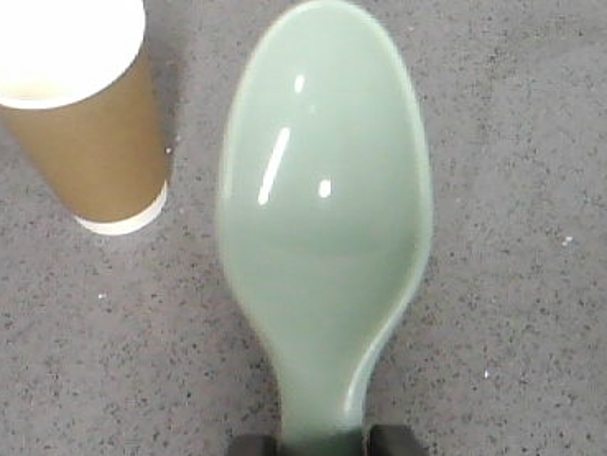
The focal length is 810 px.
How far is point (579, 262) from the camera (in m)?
0.451
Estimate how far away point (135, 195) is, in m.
0.441
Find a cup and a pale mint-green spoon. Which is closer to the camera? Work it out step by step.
Cup: at (45, 40), depth: about 41.0 cm
Pale mint-green spoon: at (323, 216), depth: about 16.2 cm
Compare the depths: 16.2 < 41.0
Closer to the camera: pale mint-green spoon
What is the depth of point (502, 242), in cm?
45.9
